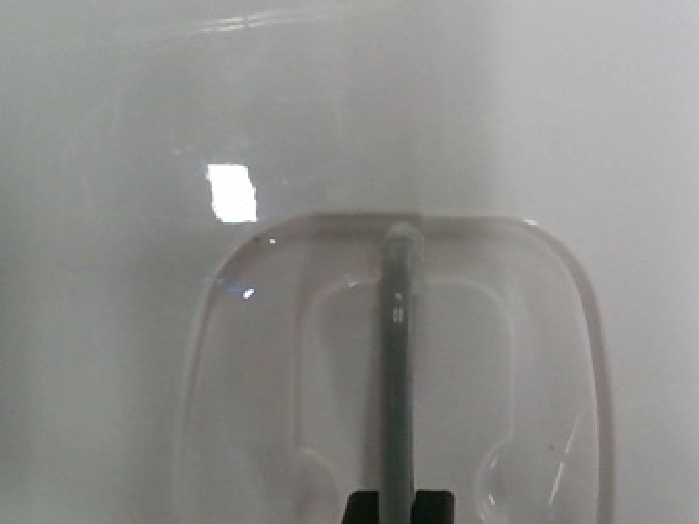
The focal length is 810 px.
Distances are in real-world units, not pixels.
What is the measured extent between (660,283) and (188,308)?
12.0cm

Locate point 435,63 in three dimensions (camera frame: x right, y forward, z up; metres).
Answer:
(0.022, 0.199, 0.050)

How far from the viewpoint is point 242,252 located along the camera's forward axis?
0.20 metres

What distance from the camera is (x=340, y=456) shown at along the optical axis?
0.670ft

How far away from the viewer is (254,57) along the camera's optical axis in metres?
0.20

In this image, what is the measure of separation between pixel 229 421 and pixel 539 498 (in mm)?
82

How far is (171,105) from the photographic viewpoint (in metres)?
0.19

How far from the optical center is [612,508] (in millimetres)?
206

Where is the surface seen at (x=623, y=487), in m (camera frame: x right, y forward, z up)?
(0.072, 0.206, -0.059)

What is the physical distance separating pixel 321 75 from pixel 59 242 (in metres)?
0.07

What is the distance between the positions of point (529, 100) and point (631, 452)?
9.6 cm

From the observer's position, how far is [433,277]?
208 mm

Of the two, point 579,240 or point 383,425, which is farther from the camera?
point 579,240

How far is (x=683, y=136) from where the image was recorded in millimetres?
200

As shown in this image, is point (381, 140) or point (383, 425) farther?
point (381, 140)

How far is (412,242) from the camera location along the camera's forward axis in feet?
0.61

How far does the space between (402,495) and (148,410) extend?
0.237 feet

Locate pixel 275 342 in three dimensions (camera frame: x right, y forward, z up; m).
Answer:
(-0.018, 0.204, -0.020)

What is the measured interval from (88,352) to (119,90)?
6.1 centimetres

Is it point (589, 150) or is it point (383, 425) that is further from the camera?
point (589, 150)

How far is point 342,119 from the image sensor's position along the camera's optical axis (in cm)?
20.0
